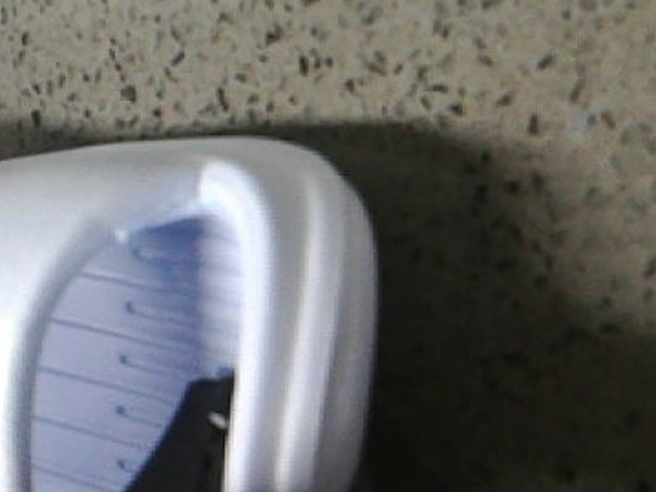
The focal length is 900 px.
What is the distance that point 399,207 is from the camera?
0.13 meters

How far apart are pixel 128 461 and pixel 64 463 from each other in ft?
0.04

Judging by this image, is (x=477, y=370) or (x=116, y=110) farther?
(x=116, y=110)

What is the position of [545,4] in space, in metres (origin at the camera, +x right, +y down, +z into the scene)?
(0.028, -0.031, 0.117)

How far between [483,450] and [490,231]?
29mm

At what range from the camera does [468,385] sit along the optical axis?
124 millimetres

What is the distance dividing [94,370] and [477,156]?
0.07 metres

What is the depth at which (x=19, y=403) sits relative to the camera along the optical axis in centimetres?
11.1

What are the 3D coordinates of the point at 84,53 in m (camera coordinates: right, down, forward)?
(-0.045, -0.035, 0.162)

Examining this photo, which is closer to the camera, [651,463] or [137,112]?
[651,463]

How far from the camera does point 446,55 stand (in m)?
0.12

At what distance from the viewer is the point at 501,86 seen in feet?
0.40

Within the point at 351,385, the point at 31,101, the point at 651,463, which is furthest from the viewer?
the point at 31,101

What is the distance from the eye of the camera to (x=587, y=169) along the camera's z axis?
11.5 cm

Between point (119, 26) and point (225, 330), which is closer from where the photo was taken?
point (225, 330)

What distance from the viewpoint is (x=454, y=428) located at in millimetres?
125

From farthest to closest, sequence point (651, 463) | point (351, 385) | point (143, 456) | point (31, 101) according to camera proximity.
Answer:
1. point (31, 101)
2. point (143, 456)
3. point (651, 463)
4. point (351, 385)

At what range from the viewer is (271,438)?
0.287ft

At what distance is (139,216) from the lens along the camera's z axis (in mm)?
114

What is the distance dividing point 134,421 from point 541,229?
69 millimetres

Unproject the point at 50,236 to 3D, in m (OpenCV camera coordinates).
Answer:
(-0.036, -0.001, 0.114)

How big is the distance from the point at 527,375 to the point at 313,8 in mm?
62

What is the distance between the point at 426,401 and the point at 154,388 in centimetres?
4.2
